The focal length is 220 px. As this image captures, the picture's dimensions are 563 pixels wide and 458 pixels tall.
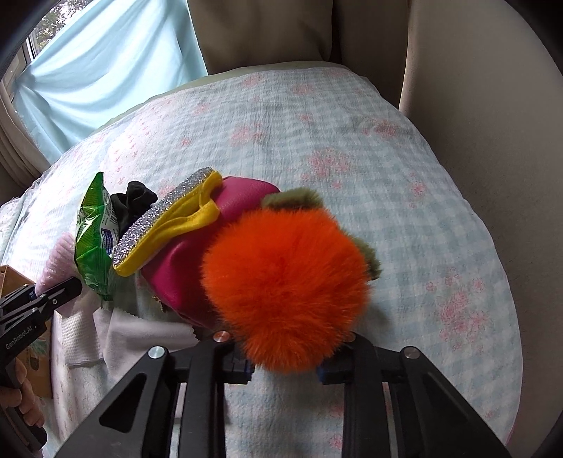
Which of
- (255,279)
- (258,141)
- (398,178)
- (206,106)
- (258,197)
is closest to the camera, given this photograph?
(255,279)

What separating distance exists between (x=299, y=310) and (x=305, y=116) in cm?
26.0

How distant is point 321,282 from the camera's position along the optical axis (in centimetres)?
6.9

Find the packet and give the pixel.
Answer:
(95, 240)

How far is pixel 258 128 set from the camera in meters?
0.248

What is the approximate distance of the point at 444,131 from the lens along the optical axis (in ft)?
1.056

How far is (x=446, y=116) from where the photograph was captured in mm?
296

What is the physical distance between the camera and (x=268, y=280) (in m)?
0.070

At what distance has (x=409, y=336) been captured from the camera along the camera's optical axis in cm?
11.3

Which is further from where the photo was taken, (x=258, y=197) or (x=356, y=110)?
(x=356, y=110)

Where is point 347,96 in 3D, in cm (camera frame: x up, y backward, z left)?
(22.0, -26.5, -10.1)

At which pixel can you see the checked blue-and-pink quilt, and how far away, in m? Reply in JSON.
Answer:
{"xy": [387, 169], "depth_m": 0.186}

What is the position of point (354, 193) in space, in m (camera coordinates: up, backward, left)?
(0.041, -0.176, -0.062)

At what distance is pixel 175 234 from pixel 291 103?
10.51 inches

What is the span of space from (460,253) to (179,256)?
197mm

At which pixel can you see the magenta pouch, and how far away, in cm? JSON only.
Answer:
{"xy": [243, 204], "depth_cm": 12.6}

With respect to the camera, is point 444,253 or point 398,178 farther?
point 398,178

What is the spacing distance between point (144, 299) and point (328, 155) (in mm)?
222

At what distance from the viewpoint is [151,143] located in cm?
28.6

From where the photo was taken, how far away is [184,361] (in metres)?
0.069

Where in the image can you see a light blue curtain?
(116,70)
